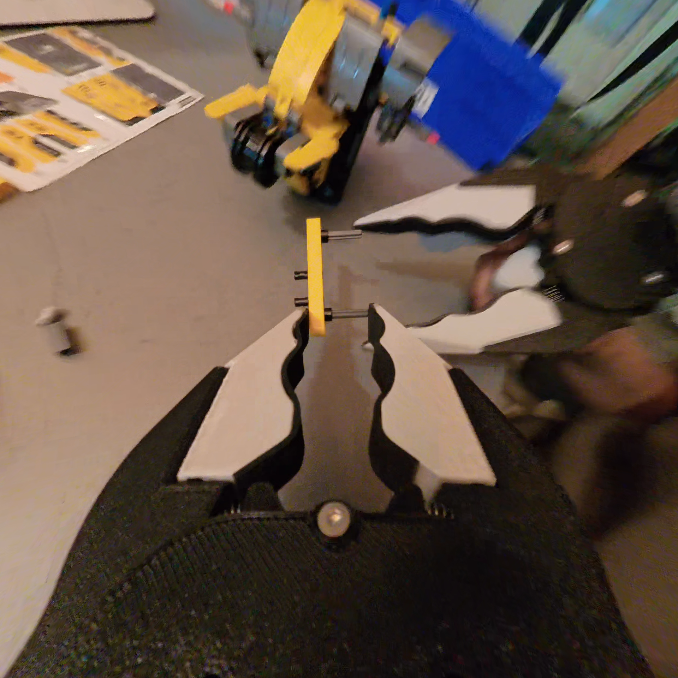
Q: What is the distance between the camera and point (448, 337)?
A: around 0.16 m
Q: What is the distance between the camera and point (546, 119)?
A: around 3.78 m
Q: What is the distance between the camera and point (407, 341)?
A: around 0.11 m
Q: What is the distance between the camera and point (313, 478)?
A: around 0.15 m
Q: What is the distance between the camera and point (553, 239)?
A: around 0.16 m
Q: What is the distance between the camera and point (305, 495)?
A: around 0.15 m
